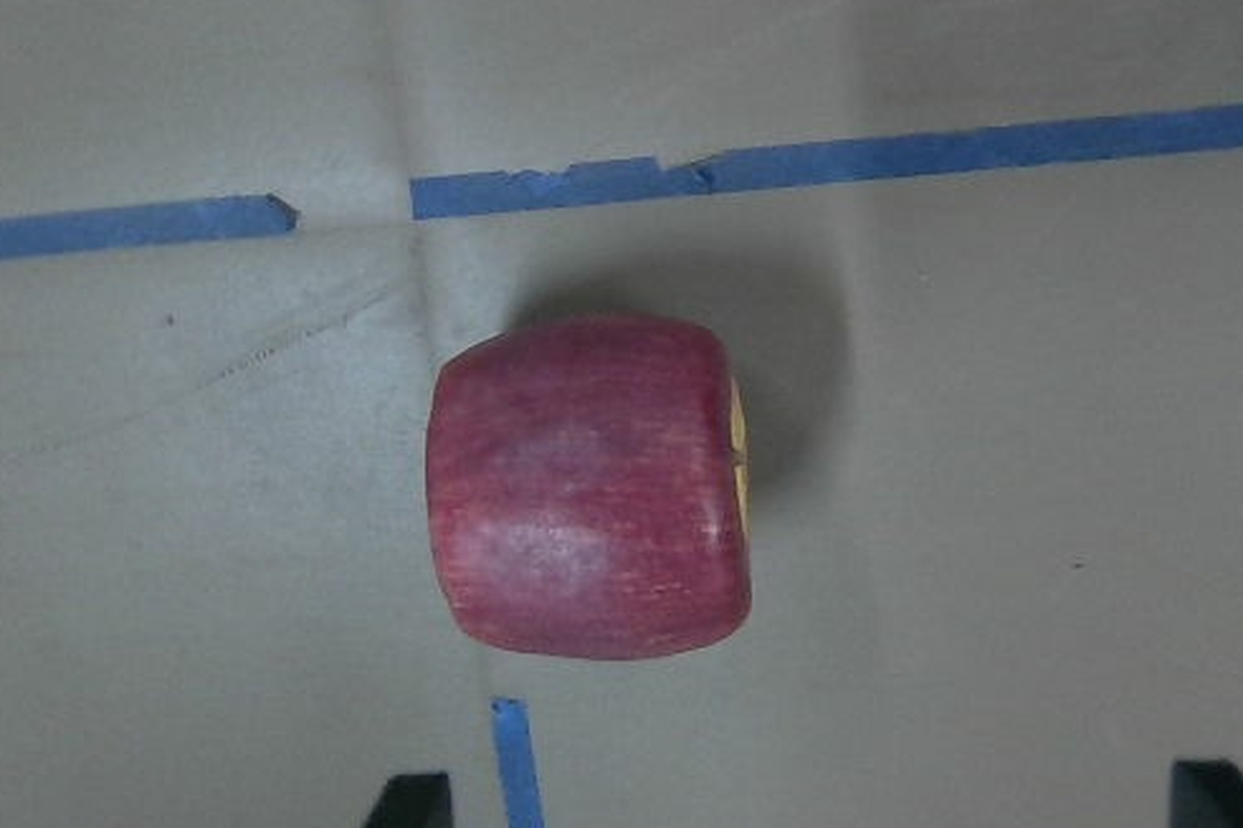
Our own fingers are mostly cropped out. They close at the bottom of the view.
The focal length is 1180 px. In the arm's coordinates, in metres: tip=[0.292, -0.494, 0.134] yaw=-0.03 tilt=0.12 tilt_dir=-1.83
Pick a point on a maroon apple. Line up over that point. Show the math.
Maroon apple: at (586, 451)
Spot straight below the gripper: (779, 472)
Gap right in the image ~ -0.039 m
Gap up in the image ~ 0.025 m
Image right, in the arm's axes = (cos(yaw), sin(yaw)) = (cos(-0.03), sin(-0.03)) = (1.000, -0.030)
Image up, in the arm's axes = (-sin(yaw), cos(yaw)) = (0.030, 1.000)
Move = gap right * image right + gap up * image up = -0.039 * (1.000, -0.030) + 0.025 * (0.030, 1.000) = (-0.038, 0.026) m
New position = tip + move = (0.292, -0.494) + (-0.038, 0.026) = (0.254, -0.468) m
Distance to move = sqrt((-0.038)**2 + 0.026**2) = 0.046 m
Lined up before the move (within 0.02 m)? 0.046 >= 0.02, so no
